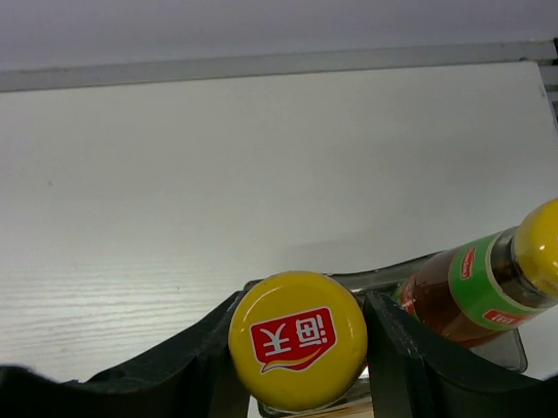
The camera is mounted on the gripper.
[INFO] true width of the yellow cap at <298, 339>: 33 mm.
